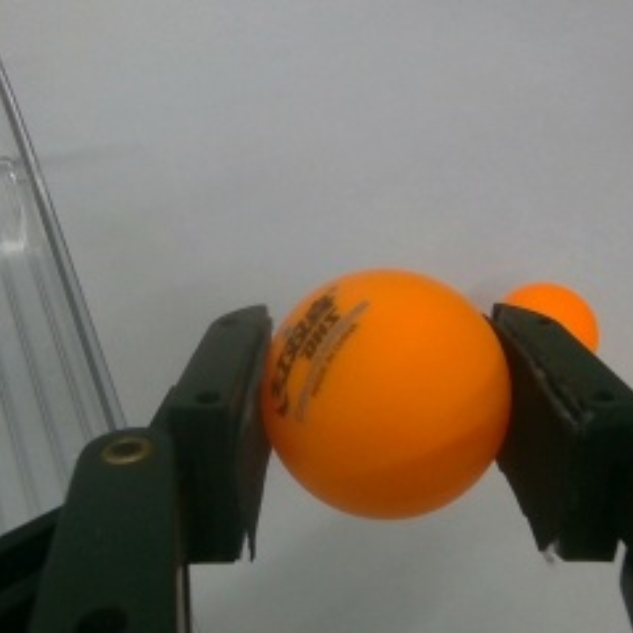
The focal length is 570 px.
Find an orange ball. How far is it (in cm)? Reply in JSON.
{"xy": [389, 375], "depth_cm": 7.7}
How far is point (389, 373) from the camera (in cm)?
7.7
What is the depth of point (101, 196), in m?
0.23
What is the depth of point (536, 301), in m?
0.21
